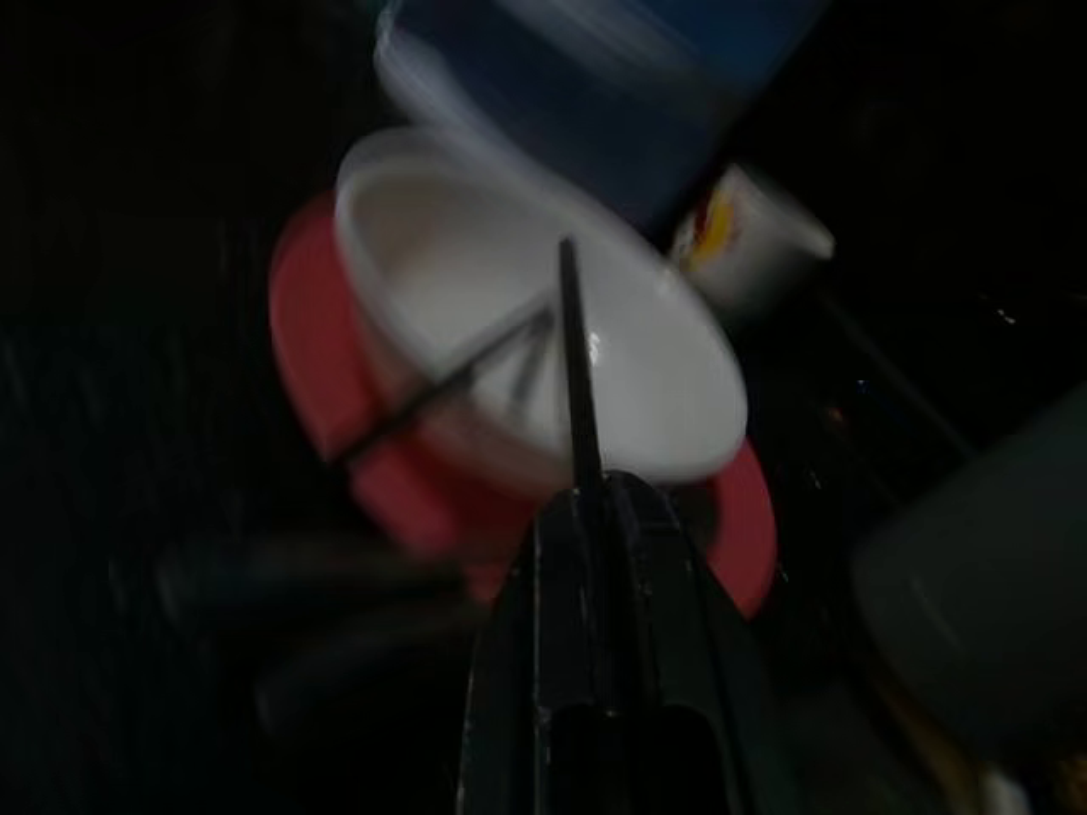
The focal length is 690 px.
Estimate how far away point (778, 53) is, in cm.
44.5
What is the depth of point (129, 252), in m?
0.21
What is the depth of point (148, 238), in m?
0.22
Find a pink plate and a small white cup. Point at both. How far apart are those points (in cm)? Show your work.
Pink plate: pixel (316, 355), depth ≈ 19.8 cm
Small white cup: pixel (756, 236), depth ≈ 40.7 cm
Gap in the image plane ≈ 20.8 cm
Depth gap = 40.7 - 19.8 = 20.9 cm
Distance = √(gap in the image plane² + depth gap²) = √(20.8² + 20.9²) = 29.5 cm
